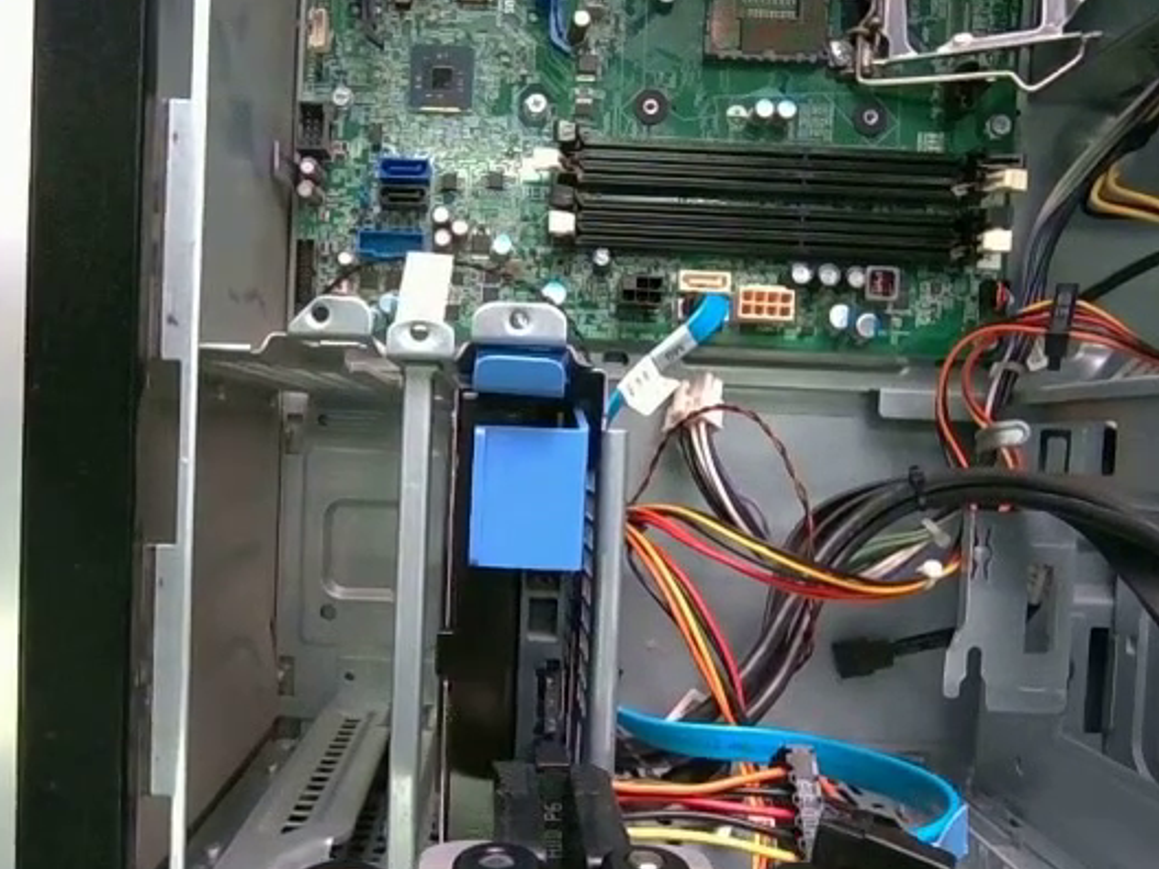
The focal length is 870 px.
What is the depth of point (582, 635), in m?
0.171
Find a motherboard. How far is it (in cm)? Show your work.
Pixel: (631, 123)
Edges: (298, 130), (1013, 147)
Apparent size = √((1013 - 298)² + (147 - 130)²) = 715 px
True size ≈ 24.3 cm
Distance = focal length · true size / apparent size = 870 · 24.3 / 715 = 29.6 cm
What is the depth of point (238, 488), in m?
0.260
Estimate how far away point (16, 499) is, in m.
0.321
